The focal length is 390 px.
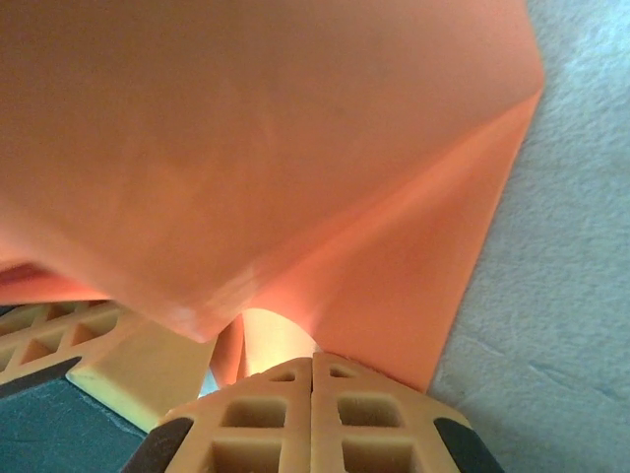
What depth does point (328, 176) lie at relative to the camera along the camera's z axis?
74 mm

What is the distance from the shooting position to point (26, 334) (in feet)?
0.328

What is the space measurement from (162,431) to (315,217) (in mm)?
45

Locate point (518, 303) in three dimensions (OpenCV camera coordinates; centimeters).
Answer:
(3.2, 1.1, 6.1)

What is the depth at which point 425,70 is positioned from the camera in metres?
0.064

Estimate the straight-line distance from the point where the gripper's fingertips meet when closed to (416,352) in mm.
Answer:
29

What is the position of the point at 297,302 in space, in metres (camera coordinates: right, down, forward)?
(-0.004, 0.016, 0.094)

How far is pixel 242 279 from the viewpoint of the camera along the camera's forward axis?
8.3cm

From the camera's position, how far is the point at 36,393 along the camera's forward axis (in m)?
0.080

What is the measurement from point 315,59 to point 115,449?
0.313 ft

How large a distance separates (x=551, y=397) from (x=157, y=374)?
0.270 ft

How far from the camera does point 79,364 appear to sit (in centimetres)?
8.3

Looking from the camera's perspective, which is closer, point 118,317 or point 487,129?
point 487,129

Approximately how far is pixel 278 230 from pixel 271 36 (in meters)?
0.034

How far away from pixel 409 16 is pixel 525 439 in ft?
0.236

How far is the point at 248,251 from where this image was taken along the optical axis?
7.8cm

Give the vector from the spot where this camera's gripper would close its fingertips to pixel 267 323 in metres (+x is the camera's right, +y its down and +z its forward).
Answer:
(-0.013, -0.009, 0.015)

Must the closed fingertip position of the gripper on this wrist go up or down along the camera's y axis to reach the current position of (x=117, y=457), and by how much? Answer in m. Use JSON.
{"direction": "down", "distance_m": 0.019}

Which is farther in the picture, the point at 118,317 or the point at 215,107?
the point at 118,317

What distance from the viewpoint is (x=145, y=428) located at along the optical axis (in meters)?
0.090

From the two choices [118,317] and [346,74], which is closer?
[346,74]

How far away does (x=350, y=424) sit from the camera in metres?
0.074

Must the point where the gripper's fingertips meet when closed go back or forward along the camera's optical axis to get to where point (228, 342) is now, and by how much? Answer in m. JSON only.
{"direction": "forward", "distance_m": 0.031}

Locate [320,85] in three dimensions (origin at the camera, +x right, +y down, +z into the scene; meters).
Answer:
(0.001, -0.026, 0.068)
